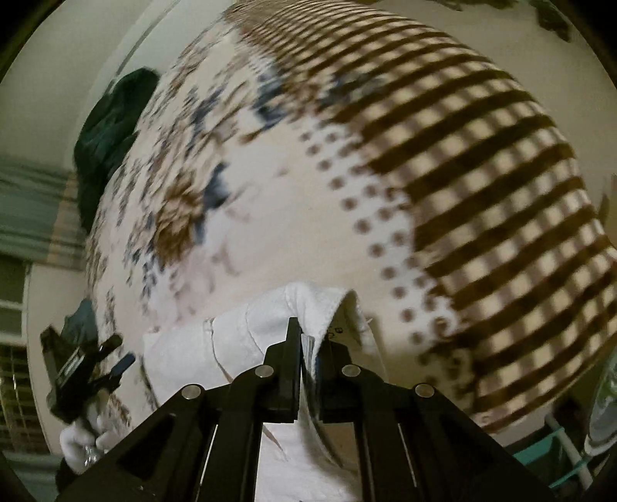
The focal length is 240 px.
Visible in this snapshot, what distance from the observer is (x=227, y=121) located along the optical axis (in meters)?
0.320

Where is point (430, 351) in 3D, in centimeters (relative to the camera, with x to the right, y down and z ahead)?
(9.8, 7.0, 16.1)

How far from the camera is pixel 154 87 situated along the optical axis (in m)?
1.086

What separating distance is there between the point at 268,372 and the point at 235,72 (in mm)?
521

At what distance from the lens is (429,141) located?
168 mm

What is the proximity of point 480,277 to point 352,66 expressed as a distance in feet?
0.867

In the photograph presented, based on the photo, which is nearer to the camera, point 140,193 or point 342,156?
point 342,156

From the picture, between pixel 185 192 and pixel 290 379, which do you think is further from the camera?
pixel 185 192

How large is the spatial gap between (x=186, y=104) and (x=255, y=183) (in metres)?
0.458

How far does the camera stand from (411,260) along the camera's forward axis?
17.6 centimetres

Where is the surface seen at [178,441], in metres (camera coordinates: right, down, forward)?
(-0.033, 0.046, 0.042)

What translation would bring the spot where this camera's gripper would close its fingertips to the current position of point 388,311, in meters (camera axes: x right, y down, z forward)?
(0.065, 0.003, 0.054)

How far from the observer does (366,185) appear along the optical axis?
196 mm

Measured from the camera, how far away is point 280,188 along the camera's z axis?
24.3 centimetres

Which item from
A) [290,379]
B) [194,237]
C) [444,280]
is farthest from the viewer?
[194,237]

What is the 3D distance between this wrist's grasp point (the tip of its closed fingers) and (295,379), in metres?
0.055

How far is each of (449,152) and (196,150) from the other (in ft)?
1.251

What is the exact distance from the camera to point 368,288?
0.192 meters

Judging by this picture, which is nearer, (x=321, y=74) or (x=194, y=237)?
(x=321, y=74)

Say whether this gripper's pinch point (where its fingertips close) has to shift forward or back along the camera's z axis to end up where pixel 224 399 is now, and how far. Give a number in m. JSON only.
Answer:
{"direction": "back", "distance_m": 0.064}

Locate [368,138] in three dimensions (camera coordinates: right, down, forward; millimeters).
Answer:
(58, -114, 197)

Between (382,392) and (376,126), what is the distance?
8.52 inches

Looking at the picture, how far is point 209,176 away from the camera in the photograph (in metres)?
0.316

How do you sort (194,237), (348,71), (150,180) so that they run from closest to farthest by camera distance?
1. (348,71)
2. (194,237)
3. (150,180)

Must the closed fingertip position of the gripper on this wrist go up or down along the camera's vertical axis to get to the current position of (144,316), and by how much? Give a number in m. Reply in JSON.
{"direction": "down", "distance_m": 0.075}

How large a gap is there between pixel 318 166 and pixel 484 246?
0.546 ft

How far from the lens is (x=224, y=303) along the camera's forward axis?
0.268m
